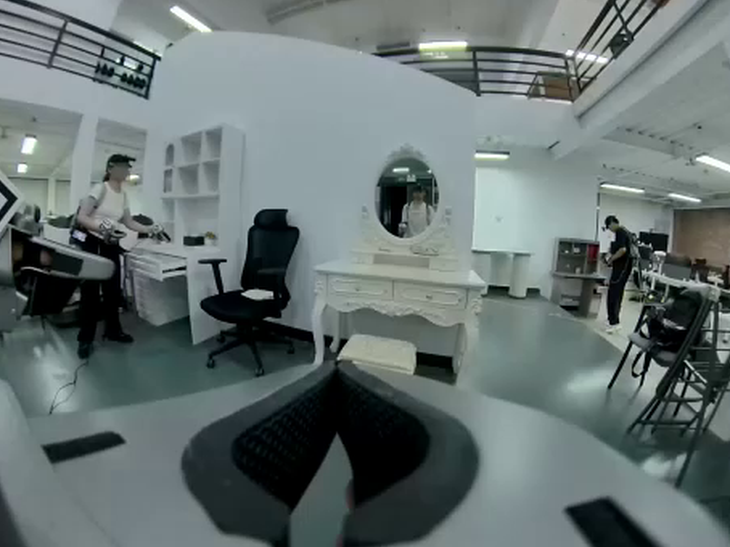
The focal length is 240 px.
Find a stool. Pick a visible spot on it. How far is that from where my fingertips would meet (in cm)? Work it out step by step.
Where the fingertips would meet: pixel (326, 358), depth: about 10.7 cm
Stool: pixel (378, 353), depth: about 111.6 cm
Forward = object depth - fingertip depth = 111.6 - 10.7 = 100.9 cm
Right of the fingertips: about 18.7 cm
Down from the fingertips: about 47.5 cm
Total distance = sqrt(forward^2 + right^2 + down^2) = sqrt(100.9^2 + 18.7^2 + 47.5^2) = 113.1 cm
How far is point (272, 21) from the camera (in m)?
4.499
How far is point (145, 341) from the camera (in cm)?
165.8
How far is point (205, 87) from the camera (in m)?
2.249
